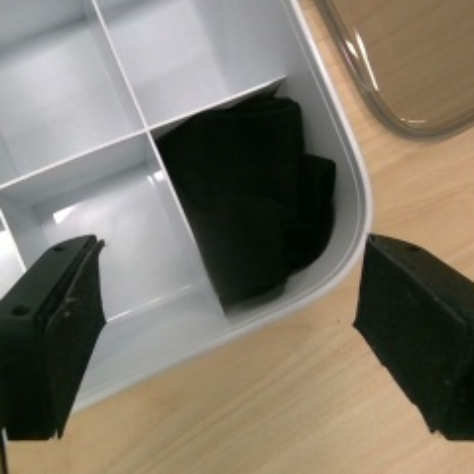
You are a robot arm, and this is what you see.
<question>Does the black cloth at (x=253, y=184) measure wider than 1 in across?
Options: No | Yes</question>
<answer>Yes</answer>
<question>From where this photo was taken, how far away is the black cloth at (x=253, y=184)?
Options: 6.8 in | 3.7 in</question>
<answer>6.8 in</answer>
